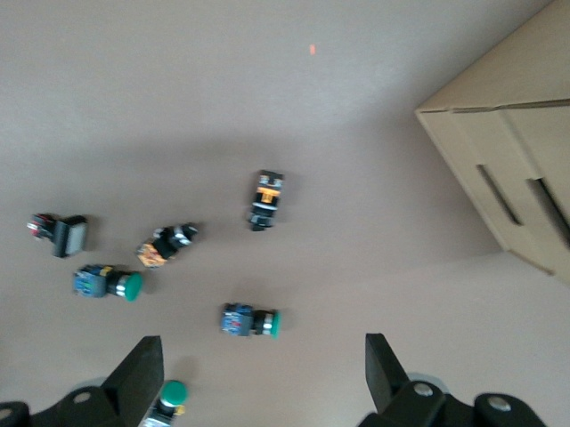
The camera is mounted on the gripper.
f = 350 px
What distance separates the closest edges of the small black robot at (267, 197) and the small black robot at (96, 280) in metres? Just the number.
0.165

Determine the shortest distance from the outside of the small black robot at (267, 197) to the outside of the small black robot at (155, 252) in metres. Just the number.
0.070

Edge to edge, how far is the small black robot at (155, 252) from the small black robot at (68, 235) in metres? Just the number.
0.072

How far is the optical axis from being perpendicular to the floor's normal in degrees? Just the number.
75

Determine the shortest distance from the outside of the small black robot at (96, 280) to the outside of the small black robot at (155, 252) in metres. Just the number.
0.021

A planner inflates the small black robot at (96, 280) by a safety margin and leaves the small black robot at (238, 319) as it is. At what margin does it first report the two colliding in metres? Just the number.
0.112

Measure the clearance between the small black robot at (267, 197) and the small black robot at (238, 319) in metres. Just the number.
0.115

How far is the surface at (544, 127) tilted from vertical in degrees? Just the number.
0

